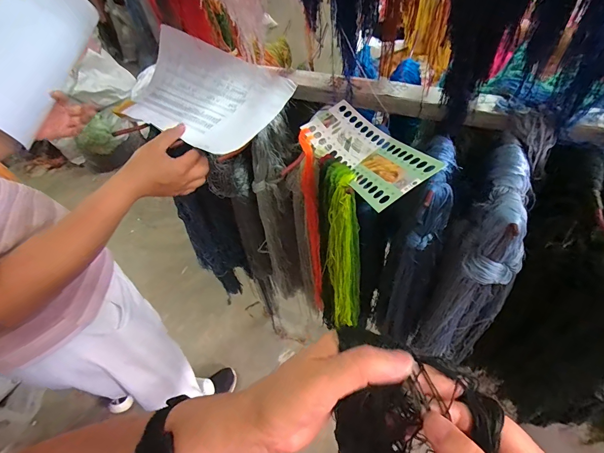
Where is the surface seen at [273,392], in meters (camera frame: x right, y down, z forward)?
(-0.019, 0.111, 0.224)

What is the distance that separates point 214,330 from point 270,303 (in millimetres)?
666

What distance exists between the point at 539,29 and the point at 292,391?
540 mm

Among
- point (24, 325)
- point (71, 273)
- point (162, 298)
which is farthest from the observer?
point (162, 298)

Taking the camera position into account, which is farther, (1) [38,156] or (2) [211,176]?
(1) [38,156]

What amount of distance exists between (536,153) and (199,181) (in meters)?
0.517

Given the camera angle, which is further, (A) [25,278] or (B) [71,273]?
(B) [71,273]

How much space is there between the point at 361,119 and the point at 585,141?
12.95 inches

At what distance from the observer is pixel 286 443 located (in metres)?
0.238

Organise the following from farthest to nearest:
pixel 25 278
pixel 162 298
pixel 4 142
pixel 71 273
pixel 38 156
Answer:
pixel 38 156
pixel 162 298
pixel 4 142
pixel 71 273
pixel 25 278

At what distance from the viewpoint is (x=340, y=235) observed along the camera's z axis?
1.728ft

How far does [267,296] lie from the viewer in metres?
0.982

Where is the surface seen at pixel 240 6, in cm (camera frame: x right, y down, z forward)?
(-8.6, -31.1, 47.2)

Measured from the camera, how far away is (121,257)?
1744mm

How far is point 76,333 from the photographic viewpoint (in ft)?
2.108

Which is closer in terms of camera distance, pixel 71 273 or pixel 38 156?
pixel 71 273

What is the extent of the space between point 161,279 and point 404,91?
147.6cm

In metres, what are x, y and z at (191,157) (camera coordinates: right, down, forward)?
(-0.175, -0.109, 0.529)

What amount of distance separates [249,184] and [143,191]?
218 mm

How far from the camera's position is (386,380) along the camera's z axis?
0.670 ft

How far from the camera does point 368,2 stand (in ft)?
1.709

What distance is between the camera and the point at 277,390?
0.224 m

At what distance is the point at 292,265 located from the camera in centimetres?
84.5
